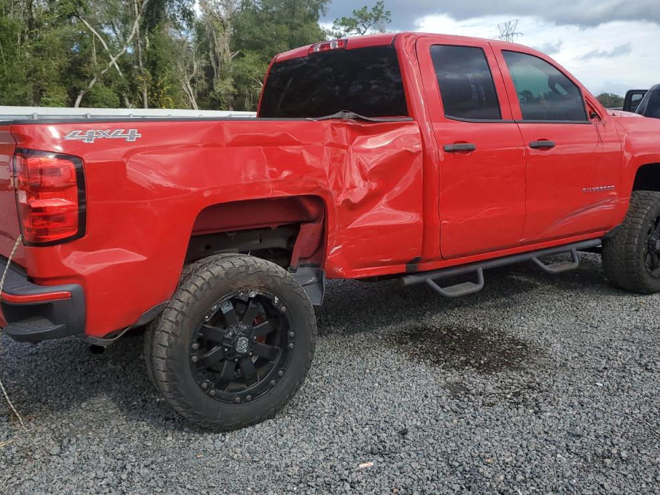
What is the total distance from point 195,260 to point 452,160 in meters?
1.60

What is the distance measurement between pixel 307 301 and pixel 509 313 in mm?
2331

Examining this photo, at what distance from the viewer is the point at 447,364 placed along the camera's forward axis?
4010mm

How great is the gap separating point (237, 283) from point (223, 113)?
1841cm

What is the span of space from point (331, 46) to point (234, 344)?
2227 millimetres

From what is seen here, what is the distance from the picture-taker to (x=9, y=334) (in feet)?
8.63

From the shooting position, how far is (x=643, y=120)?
5218 mm

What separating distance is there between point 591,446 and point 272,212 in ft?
6.28

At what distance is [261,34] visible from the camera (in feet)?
170

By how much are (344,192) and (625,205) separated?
2.81m

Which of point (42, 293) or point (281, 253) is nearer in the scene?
point (42, 293)

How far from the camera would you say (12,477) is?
2.78 meters

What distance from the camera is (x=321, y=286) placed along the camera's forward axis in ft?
11.6

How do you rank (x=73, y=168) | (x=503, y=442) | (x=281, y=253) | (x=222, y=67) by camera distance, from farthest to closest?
(x=222, y=67) → (x=281, y=253) → (x=503, y=442) → (x=73, y=168)

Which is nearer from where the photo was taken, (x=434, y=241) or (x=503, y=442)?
(x=503, y=442)

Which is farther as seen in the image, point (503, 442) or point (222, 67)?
point (222, 67)

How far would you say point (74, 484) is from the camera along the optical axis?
2729mm

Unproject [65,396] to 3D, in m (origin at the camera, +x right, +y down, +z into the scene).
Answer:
(-1.48, 0.83, 3.56)

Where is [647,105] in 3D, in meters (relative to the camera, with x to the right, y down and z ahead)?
(4.29, -1.92, 8.71)

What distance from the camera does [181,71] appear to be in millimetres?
42879

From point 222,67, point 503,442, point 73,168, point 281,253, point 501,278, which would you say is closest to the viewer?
point 73,168

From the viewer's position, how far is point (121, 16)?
131 feet

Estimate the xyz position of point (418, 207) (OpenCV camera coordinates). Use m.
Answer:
(0.51, -0.23, 3.69)
